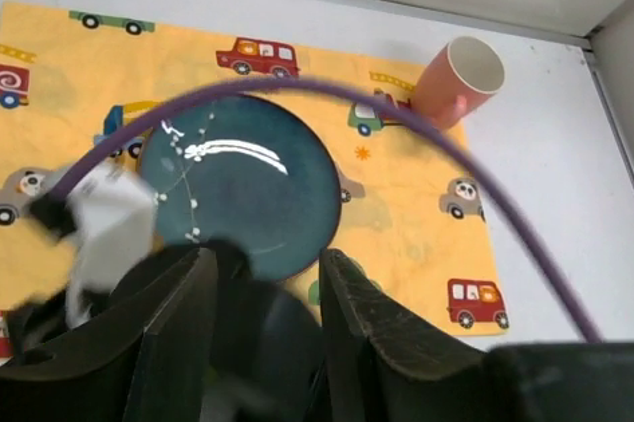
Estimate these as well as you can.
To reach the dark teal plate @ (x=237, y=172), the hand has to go left.
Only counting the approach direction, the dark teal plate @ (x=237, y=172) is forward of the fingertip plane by 29 cm.
